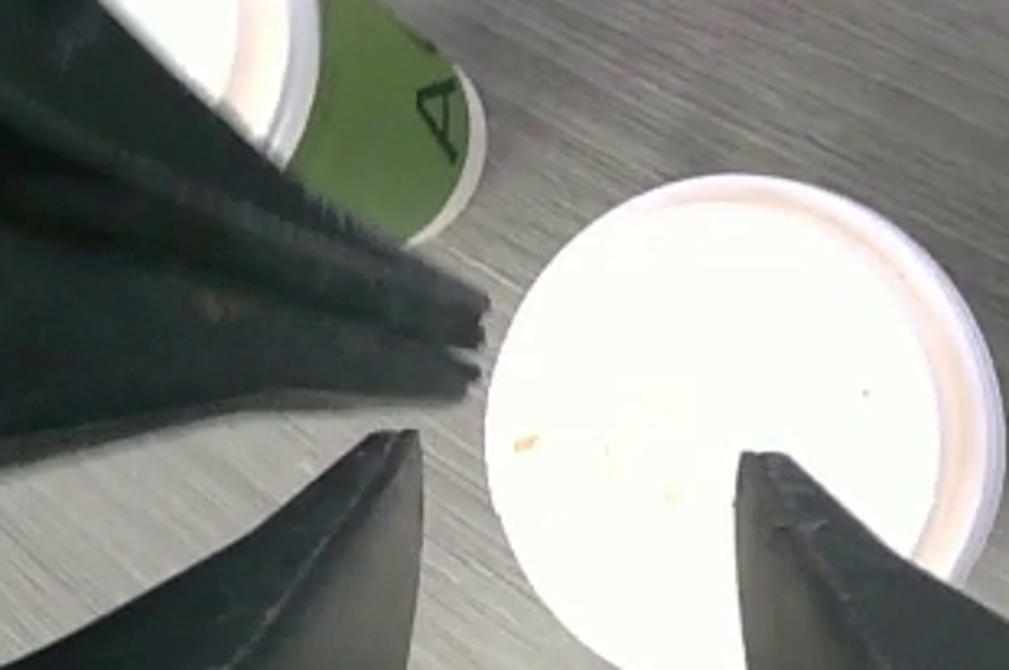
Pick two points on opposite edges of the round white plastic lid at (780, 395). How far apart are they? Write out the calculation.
Actual size ≈ 8.5 cm
Endpoints: (511, 543), (957, 300)
Apparent size = √((957 − 511)² + (543 − 300)²) = 508 px
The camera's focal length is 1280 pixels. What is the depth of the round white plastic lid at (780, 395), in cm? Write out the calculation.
Distance = focal length × actual size ÷ apparent size = 1280 × 8.5 ÷ 508 = 21.4 cm
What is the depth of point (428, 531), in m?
0.36
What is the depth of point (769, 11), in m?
0.33
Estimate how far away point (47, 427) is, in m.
0.10
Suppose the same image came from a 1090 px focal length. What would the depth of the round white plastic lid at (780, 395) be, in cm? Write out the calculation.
Distance = focal length × actual size ÷ apparent size = 1090 × 8.5 ÷ 508 = 18.2 cm
